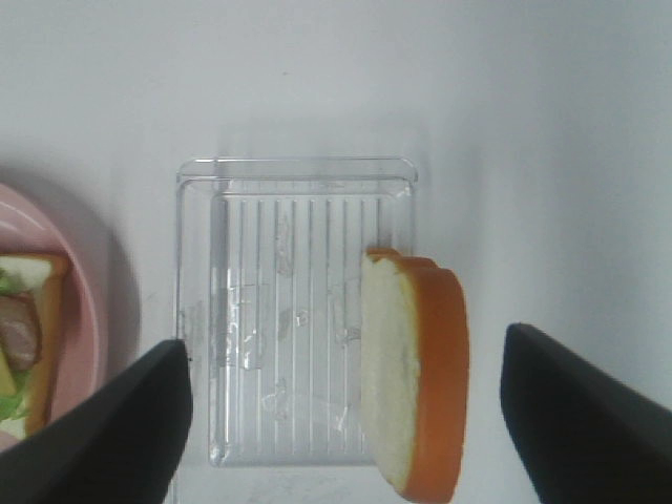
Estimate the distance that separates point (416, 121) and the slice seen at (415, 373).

19 cm.

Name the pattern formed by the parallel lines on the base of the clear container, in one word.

Stripes

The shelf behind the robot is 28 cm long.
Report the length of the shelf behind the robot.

The shelf behind the robot is 28 cm long.

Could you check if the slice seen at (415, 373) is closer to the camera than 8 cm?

No.

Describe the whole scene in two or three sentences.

A clear, ridged plastic container sits on a pale surface, with a piece of white bread with a brown crust at its right side. At the left edge, part of a pink, rounded dish holds what looks like a sandwich with a green filling. Two dark, blurry gripper fingers reach in from the lower left and lower right.

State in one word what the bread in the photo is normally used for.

Eating

